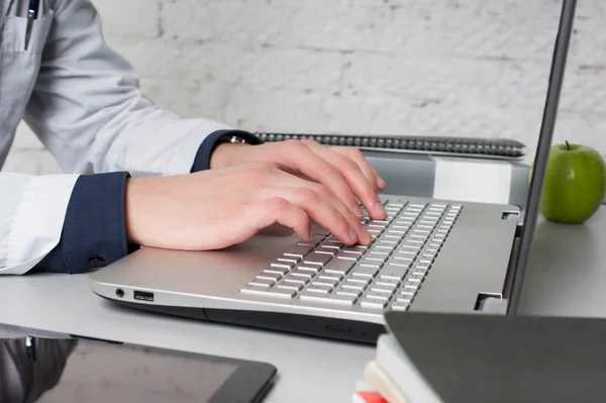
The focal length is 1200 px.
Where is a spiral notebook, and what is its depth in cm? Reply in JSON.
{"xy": [415, 144], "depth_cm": 132.0}
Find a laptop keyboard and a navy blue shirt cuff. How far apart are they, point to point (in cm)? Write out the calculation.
Laptop keyboard: pixel (364, 264), depth ~ 87.2 cm
Navy blue shirt cuff: pixel (92, 225), depth ~ 92.8 cm
Gap in the image plane ~ 20.9 cm
Depth gap = 92.8 - 87.2 = 5.6 cm
Total distance = sqrt(gap in the image plane**2 + depth gap**2) = sqrt(20.9**2 + 5.6**2) = 21.6 cm
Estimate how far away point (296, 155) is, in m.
1.056
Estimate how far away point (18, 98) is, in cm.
129.9
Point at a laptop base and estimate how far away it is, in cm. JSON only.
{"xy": [273, 322], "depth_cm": 79.8}
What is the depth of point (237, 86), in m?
1.757
